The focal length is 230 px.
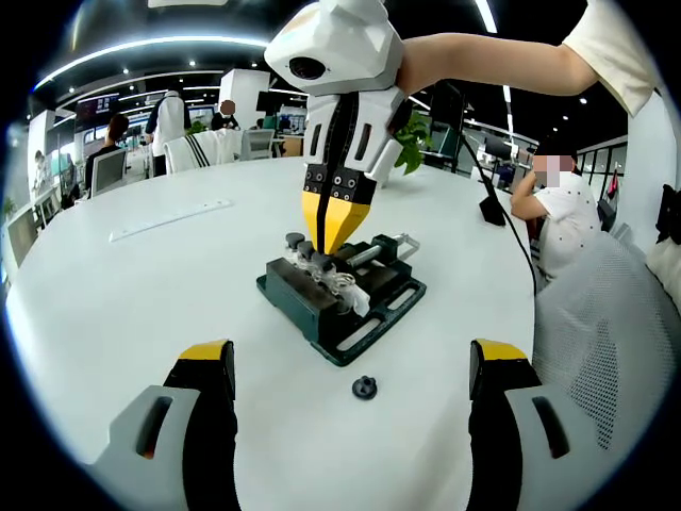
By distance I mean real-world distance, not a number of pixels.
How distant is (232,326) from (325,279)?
3.94 inches

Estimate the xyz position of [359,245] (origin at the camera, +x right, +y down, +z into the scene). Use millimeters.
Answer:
(13, -1, 296)

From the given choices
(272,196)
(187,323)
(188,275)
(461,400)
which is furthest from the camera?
(272,196)

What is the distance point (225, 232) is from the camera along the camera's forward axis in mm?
335

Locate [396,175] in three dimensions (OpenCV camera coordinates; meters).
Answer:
(0.223, -0.336, 1.013)

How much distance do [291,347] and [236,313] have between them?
0.222ft

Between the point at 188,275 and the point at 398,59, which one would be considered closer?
the point at 398,59

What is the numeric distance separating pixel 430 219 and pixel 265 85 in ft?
19.613

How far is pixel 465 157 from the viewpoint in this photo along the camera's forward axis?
175.91 inches

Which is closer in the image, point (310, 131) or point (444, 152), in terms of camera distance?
point (310, 131)

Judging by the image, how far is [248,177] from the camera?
70.4 cm

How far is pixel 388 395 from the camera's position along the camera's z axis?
0.464ft

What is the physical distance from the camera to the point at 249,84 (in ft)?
13.301

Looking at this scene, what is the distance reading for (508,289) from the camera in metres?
0.282

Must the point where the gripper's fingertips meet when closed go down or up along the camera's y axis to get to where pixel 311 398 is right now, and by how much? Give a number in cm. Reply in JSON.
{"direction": "down", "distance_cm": 5.1}

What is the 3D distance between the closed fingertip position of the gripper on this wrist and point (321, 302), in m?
0.059

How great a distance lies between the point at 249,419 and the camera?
0.108 m

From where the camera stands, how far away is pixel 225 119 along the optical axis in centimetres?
302.1

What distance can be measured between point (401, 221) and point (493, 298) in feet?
0.840

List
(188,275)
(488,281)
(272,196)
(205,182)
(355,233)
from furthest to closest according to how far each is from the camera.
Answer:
(205,182), (272,196), (355,233), (488,281), (188,275)

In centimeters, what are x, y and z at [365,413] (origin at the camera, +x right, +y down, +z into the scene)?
(1.2, 11.8, 12.7)

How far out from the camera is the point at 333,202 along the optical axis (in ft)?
0.518

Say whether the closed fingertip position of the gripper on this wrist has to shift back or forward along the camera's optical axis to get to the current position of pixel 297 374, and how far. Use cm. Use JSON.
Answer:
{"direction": "forward", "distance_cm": 3.5}

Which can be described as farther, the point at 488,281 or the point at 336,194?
the point at 488,281

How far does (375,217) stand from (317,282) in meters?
0.311

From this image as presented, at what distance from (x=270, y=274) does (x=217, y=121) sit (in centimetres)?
414.0

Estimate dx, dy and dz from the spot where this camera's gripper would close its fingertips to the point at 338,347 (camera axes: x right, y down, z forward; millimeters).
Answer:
(-12, 28, 63)
